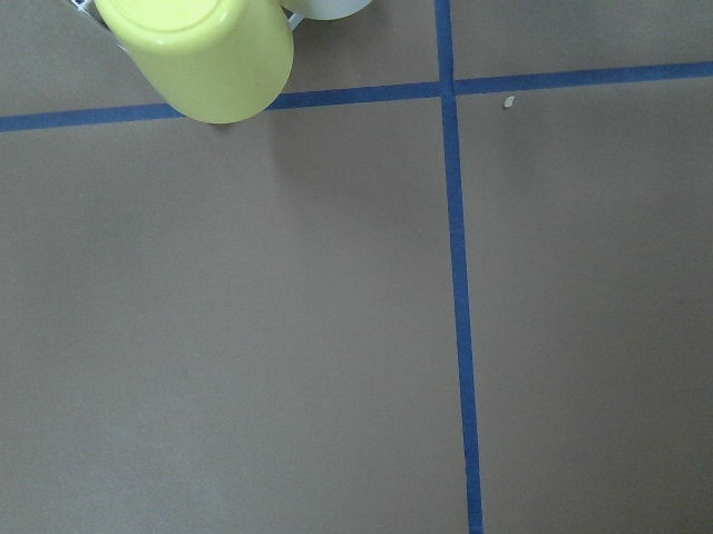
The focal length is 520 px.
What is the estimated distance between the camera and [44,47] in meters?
0.33

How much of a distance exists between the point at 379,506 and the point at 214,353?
0.16m

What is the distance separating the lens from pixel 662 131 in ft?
1.11

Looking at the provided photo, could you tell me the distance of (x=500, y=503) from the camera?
0.36 m

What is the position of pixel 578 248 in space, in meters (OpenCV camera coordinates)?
(0.147, -0.014, 0.345)

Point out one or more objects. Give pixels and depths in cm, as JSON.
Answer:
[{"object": "yellow cup", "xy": [195, 56], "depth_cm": 19.9}]

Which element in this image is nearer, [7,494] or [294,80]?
[294,80]

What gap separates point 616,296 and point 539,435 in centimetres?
10.8

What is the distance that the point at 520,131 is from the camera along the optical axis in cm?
33.9

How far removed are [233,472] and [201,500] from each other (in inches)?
1.20

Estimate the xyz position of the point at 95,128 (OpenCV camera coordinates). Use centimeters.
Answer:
(-17.1, -9.3, 33.8)

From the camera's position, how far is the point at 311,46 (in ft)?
1.10

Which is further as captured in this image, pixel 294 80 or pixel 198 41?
pixel 294 80

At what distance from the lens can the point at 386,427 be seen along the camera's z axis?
0.35 meters

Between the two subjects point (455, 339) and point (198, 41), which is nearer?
point (198, 41)

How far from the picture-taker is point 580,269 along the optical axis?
34.6 centimetres

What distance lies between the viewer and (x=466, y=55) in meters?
0.34

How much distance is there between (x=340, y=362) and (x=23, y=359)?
0.704 feet
